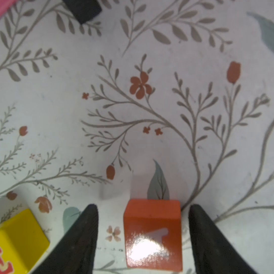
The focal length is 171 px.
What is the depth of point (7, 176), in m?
0.12
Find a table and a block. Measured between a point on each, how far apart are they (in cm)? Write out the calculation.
Table: pixel (165, 35), depth ≈ 8.9 cm
Block: pixel (152, 233), depth ≈ 8.6 cm
Difference in the image plane ≈ 9.4 cm
Depth difference = 8.9 − 8.6 = 0.3 cm
Straight-line distance = √(difference in the image plane² + depth difference²) = √(9.4² + 0.3²) = 9.4 cm
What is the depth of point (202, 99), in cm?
9.0
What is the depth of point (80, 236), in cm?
7.2
